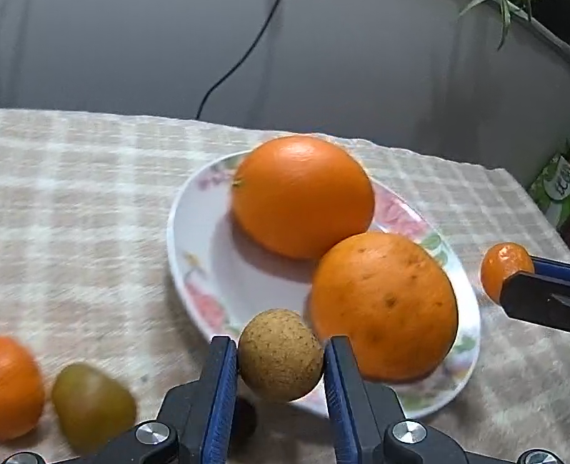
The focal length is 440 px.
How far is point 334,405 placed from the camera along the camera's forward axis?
0.307 feet

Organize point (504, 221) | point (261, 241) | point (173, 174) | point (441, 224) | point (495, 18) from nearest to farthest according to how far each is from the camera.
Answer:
point (261, 241), point (173, 174), point (441, 224), point (504, 221), point (495, 18)

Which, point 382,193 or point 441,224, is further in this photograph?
point 441,224

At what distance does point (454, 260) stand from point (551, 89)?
0.59 metres

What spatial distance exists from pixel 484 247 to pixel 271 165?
0.790 ft

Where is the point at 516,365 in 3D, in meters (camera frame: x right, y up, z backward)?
(0.157, -0.090, -0.259)

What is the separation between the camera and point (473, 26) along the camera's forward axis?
51.0cm

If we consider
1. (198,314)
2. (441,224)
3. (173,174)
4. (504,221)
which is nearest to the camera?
(198,314)

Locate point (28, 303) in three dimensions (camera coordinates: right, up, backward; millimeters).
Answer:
(-116, -32, -173)

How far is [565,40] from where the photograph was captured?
5.020 feet

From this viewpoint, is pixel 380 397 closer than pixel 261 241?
Yes

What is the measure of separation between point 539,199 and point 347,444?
2.979 ft

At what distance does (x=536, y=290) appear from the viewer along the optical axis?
0.15 m

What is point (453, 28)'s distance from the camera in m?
0.51

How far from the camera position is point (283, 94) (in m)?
0.51

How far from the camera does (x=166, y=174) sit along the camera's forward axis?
27.1 centimetres

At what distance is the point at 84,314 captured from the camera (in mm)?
182

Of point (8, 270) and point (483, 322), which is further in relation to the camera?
point (483, 322)

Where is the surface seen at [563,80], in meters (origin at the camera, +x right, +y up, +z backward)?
(0.498, 0.271, -0.637)

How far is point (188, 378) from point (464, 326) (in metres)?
0.15

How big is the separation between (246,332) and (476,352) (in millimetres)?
146

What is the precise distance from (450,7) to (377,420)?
54.8 centimetres

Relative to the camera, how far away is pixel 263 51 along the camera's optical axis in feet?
1.52
